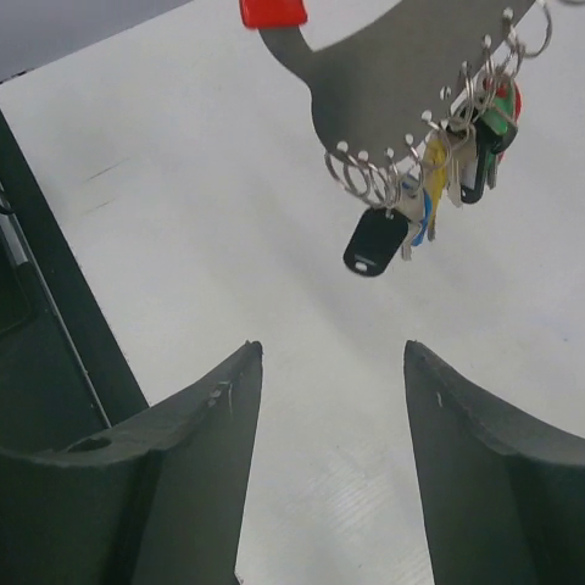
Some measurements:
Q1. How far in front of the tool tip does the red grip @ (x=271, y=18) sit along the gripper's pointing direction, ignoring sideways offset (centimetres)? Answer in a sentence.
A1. The approach-axis offset between the TCP and the red grip @ (x=271, y=18) is 7.8 cm.

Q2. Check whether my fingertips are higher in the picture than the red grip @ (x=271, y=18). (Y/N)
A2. N.

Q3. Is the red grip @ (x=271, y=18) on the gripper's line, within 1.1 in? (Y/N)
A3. N

